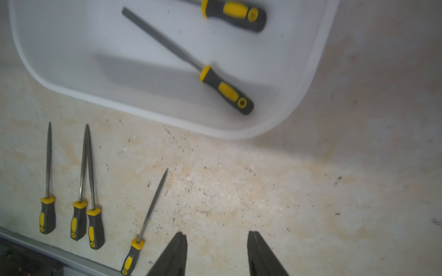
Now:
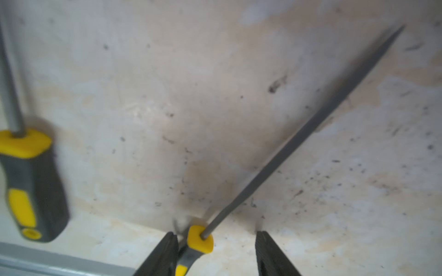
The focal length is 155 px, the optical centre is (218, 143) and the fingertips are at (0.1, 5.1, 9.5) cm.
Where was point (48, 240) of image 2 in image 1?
[97, 248]
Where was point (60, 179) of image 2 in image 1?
[102, 224]
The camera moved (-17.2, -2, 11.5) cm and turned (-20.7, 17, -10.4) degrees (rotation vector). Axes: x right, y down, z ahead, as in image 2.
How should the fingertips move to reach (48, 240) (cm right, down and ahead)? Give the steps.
Match in image 1: (97, 248)
Lens distortion: small, but non-square pixels can throw off triangulation
Estimated depth ~ 8.0 cm
Right of the camera ~ -8.8 cm
Down from the camera ~ 4.7 cm
From the fingertips = (right, down, depth) - fingertips = (-8.8, 4.7, 8.0) - (0.1, 5.1, 9.5) = (-8.9, -0.4, -1.5) cm
Would the fingertips close on that exact spot? no
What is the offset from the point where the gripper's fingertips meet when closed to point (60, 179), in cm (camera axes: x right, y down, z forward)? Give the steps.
Match in image 1: (102, 224)
Lens distortion: small
With the camera's turn undone = (102, 224) rotated by (20.7, -17, 10.4) degrees = (16, 146)
Disparity in x = 16 - 60 = -44 px
Pixels from centre = 16 - 218 = -202 px
Depth = (focal length * move right - pixels from centre * move ahead) / disparity = (155 * (-17.2) - (-202) * 11.5) / (-44) = (-2666 - (-2323)) / (-44) = -343 / (-44) = 7.8 cm
Right of the camera = (x - centre x) * depth / focal length = (60 - 218) * 7.8 / 155 = -8.0 cm
Down from the camera = (y - centre y) * depth / focal length = (179 - 143) * 7.8 / 155 = 1.8 cm
From the fingertips = (right, down, depth) - fingertips = (-8.0, 1.8, 7.8) - (0.1, 5.1, 9.5) = (-8.1, -3.3, -1.7) cm
Would the fingertips close on that exact spot? no
